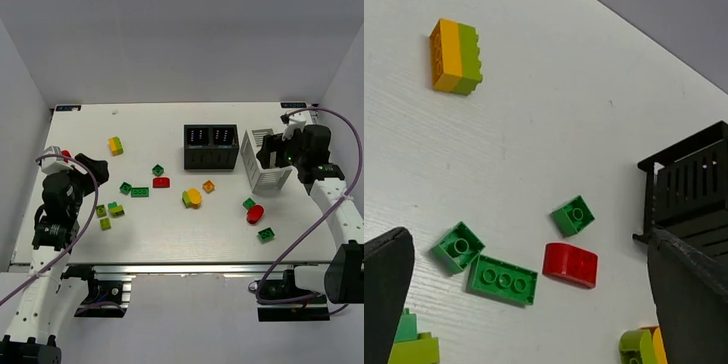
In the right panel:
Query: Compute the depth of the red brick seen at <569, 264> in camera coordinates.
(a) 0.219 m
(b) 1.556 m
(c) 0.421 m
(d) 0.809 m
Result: c
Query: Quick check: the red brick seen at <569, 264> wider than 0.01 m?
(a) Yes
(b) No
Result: a
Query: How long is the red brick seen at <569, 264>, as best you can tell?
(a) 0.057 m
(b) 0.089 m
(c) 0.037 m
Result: a
